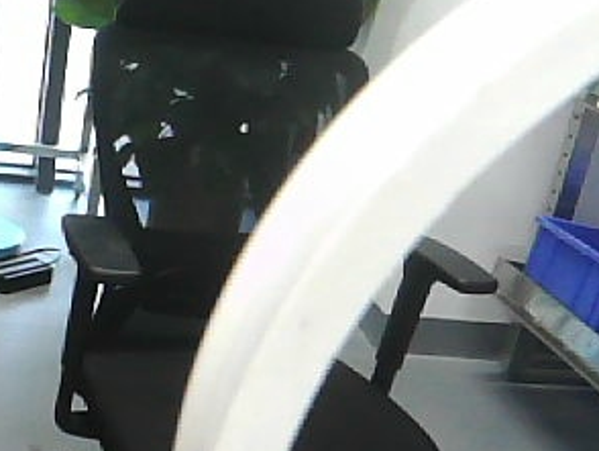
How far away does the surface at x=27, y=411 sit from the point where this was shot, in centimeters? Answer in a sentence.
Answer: The estimated depth of the surface at x=27, y=411 from the camera is 224.7 cm.
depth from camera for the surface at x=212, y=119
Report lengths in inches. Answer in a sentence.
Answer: Seen from the camera, the surface at x=212, y=119 lies at a depth of 68.1 in.
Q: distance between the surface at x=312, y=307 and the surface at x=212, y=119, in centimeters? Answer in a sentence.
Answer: The direct distance between the surface at x=312, y=307 and the surface at x=212, y=119 works out to 166.1 cm.
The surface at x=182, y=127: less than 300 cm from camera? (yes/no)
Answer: yes
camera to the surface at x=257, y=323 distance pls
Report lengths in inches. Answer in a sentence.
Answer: Measured from the camera, the surface at x=257, y=323 is 3.8 in away.
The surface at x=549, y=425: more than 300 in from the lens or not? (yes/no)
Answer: no
